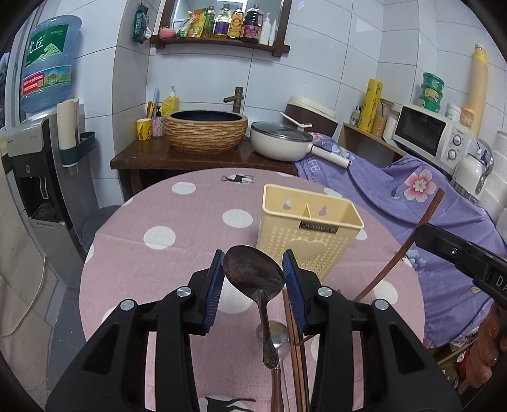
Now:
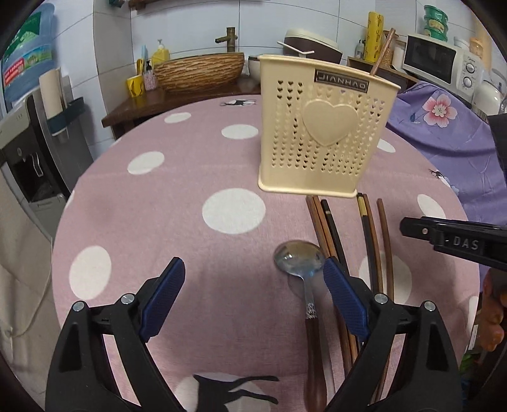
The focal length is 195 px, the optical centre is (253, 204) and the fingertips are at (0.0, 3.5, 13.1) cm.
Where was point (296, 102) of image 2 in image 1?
[283, 239]
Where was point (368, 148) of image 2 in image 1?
[331, 262]
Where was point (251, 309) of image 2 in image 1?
[241, 361]
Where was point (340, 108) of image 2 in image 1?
[314, 243]
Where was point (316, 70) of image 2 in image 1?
[301, 222]
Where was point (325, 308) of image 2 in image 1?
[286, 363]
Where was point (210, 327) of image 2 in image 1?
[215, 369]
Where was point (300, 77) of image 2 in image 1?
[289, 225]
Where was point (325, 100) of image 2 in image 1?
[304, 238]
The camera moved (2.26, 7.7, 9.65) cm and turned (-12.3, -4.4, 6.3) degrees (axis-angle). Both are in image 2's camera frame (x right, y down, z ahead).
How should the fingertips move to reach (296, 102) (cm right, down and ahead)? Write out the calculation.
In image 1: (283, 239)
Lens distortion: too large to triangulate
Estimated depth: about 15.5 cm
Right of the camera: about 3.9 cm
Down from the camera: about -9.2 cm
From the fingertips = (right, down, depth) - fingertips = (3.9, -9.2, 15.5) - (0.0, 3.5, 13.1) = (3.9, -12.7, 2.4) cm
Between the fingers? no
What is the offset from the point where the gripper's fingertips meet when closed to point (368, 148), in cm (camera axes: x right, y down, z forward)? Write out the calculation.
In image 1: (331, 262)
Lens distortion: too large to triangulate
Estimated depth: about 18.1 cm
Right of the camera: about 12.6 cm
Down from the camera: about -6.2 cm
From the fingertips = (right, down, depth) - fingertips = (12.6, -6.2, 18.1) - (0.0, 3.5, 13.1) = (12.6, -9.7, 5.0) cm
Between the fingers? no
